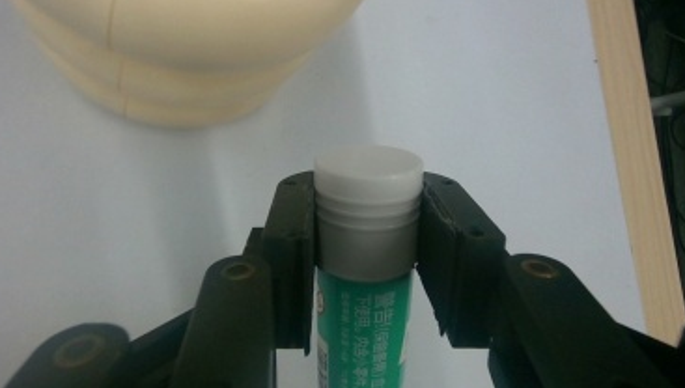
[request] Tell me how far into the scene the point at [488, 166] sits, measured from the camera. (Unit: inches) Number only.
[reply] 9.4
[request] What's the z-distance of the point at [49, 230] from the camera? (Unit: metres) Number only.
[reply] 0.145
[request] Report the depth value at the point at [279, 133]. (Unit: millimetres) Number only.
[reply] 185
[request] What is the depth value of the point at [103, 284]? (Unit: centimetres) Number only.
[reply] 15.2
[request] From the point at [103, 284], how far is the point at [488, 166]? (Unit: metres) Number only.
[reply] 0.202
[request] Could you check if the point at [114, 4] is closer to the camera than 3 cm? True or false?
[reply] False.
